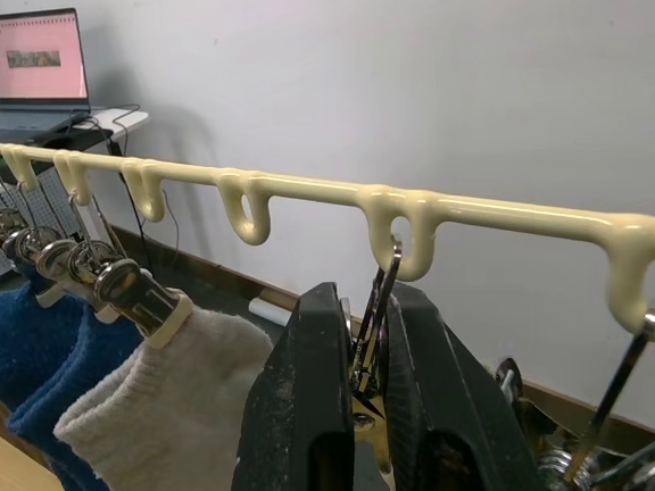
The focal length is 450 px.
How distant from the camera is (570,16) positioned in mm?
596

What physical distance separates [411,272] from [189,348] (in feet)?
0.245

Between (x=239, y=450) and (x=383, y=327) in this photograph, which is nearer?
(x=239, y=450)

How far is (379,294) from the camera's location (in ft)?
0.300

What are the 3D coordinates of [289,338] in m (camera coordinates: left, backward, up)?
(0.007, -0.076, -0.016)

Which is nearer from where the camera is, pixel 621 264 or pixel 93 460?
pixel 621 264

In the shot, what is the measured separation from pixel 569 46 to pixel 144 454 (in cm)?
70.8

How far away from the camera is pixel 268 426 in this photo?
0.061 meters

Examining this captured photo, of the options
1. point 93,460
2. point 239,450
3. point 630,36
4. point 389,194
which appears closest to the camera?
point 239,450

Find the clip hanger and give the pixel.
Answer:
(430,209)

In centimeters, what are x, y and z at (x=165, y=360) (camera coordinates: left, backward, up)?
(4.9, -13.0, -3.4)

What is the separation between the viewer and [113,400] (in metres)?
0.125

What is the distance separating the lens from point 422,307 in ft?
0.274

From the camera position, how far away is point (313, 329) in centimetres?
7.7

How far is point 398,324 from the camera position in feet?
0.264

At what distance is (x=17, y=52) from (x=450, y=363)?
135.1 centimetres

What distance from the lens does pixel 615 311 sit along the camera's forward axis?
8.2 cm

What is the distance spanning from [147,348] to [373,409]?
0.072 m
